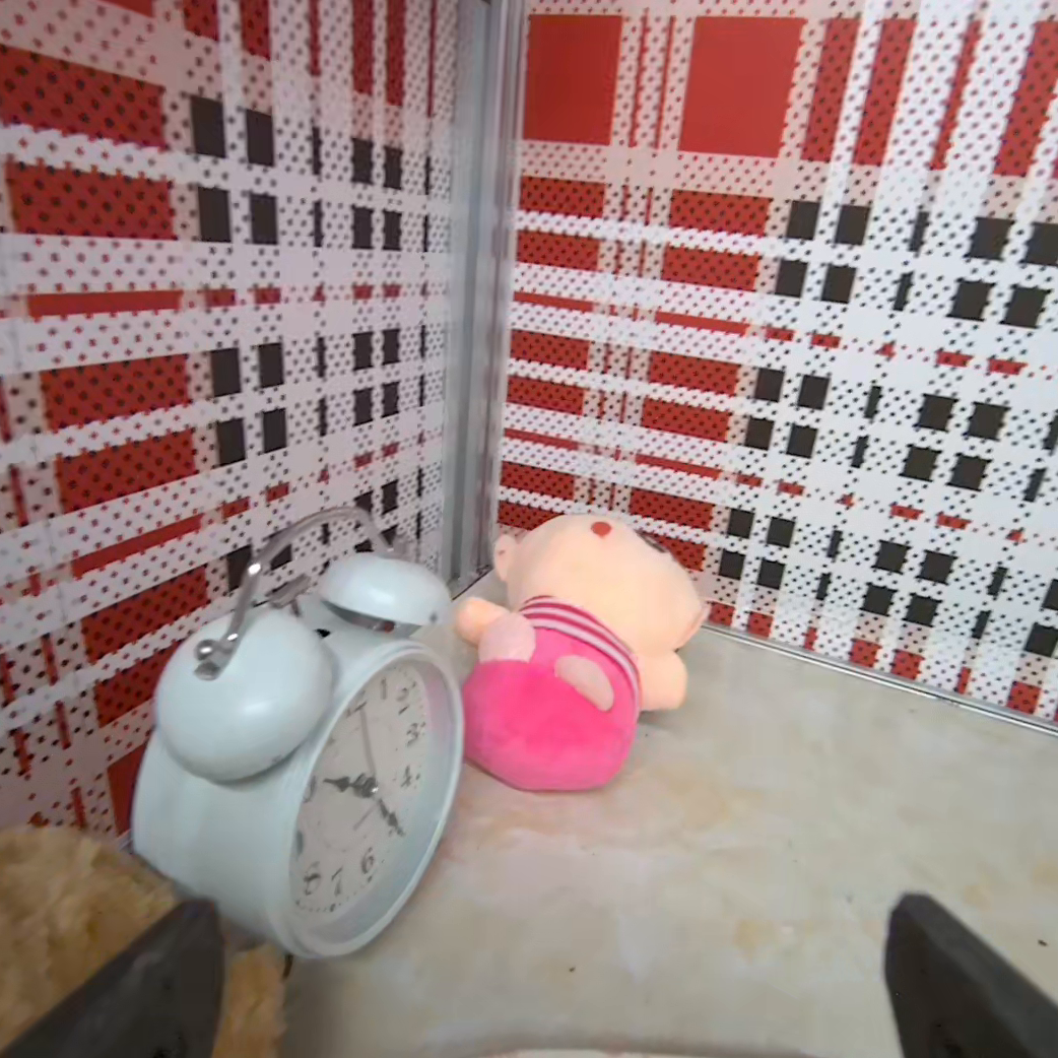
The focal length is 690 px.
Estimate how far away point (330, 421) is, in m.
0.429
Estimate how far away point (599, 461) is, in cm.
56.0
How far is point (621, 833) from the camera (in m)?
0.326
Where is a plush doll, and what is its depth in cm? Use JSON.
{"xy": [576, 656], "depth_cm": 31.9}
